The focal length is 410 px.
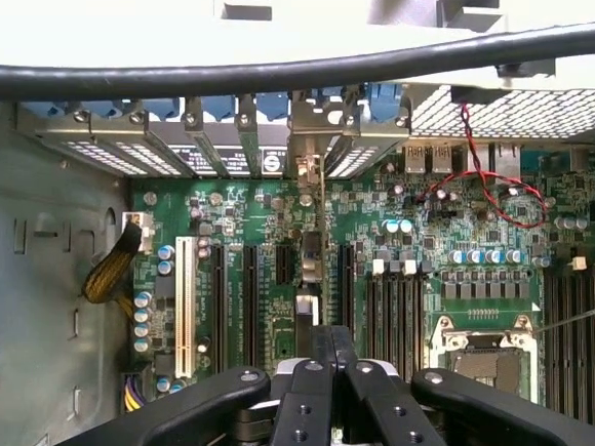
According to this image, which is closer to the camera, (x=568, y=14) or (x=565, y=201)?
(x=565, y=201)

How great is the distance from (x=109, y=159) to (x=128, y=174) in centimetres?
4.9

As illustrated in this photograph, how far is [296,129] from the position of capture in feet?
0.511

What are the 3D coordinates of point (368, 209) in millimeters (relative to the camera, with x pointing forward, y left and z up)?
(269, -47, 9)

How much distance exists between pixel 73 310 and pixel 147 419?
136 millimetres

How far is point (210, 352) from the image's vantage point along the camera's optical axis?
255mm

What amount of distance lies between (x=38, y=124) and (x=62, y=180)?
0.135 feet

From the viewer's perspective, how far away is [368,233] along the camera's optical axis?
26.8 centimetres

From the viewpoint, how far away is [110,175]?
0.789ft

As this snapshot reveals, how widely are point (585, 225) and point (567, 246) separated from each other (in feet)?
0.059

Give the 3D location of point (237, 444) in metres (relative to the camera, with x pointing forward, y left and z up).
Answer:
(0.098, 0.015, -0.055)

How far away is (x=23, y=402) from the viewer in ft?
0.506

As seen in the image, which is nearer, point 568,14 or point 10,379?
point 10,379

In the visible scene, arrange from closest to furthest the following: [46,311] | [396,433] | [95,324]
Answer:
[396,433], [46,311], [95,324]

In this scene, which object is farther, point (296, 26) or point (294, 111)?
point (294, 111)

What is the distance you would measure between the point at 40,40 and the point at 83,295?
0.453 ft

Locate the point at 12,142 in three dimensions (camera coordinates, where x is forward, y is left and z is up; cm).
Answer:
(14.8, 10.5, 3.0)

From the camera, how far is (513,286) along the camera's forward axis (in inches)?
10.48

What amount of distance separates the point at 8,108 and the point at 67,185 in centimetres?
5.2

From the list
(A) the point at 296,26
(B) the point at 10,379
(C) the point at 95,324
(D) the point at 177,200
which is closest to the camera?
(A) the point at 296,26

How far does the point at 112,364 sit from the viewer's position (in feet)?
0.792

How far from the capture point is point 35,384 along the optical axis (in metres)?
0.163

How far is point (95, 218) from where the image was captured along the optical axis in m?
0.223
